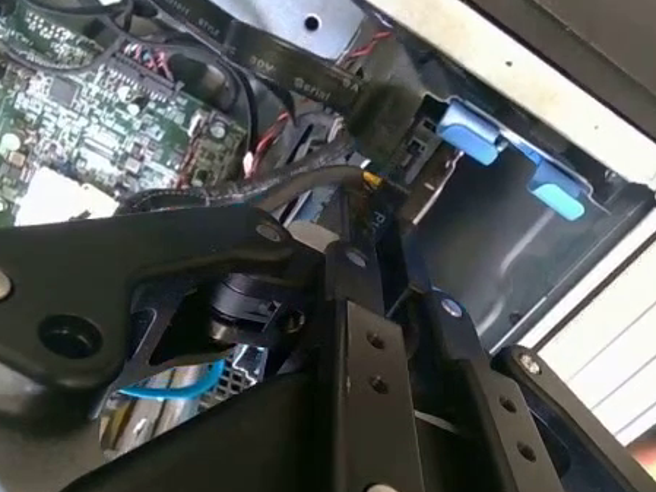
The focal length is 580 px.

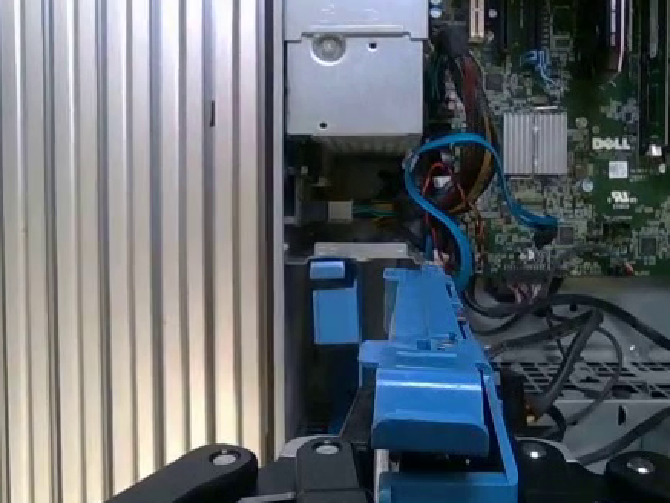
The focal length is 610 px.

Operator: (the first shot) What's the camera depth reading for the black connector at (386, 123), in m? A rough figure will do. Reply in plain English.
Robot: I'd say 0.10 meters.
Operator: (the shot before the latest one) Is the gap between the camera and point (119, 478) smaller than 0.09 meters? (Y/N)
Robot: Y.
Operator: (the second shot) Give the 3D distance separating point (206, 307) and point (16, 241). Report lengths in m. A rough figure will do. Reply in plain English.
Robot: My estimate is 0.15 meters.
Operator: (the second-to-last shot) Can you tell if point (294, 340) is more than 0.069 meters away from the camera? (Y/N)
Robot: Y.
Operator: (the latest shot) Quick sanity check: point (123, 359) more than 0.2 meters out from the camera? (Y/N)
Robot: Y.
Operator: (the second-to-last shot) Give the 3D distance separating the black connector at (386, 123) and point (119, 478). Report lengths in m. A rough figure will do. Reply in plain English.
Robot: 0.07 meters or so.
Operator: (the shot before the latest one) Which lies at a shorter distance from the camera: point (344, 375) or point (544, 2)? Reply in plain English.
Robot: That's point (344, 375).
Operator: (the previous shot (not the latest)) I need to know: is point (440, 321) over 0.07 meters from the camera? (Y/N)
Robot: Y.
